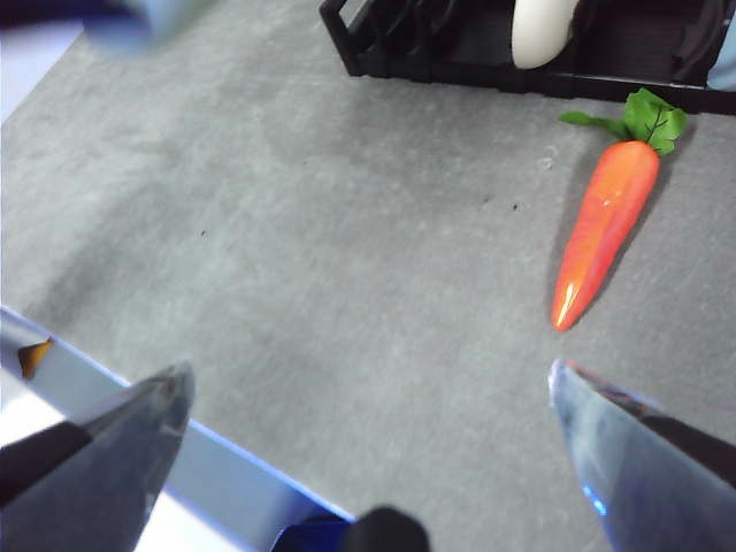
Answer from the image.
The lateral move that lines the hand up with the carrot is 7.7 in to the right.
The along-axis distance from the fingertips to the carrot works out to 10.5 in.
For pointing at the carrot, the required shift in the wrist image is up.
